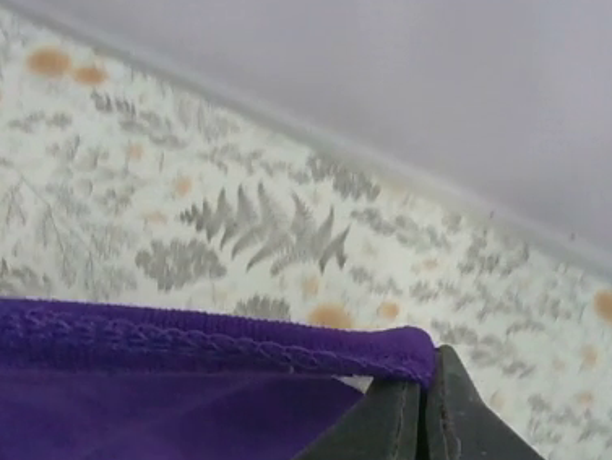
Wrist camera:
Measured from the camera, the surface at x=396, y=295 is 64.7 centimetres away.
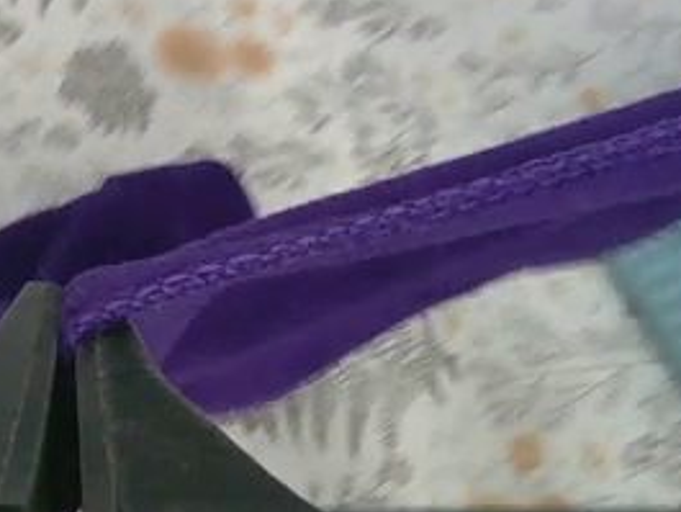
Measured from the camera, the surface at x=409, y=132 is 70.5 centimetres away.
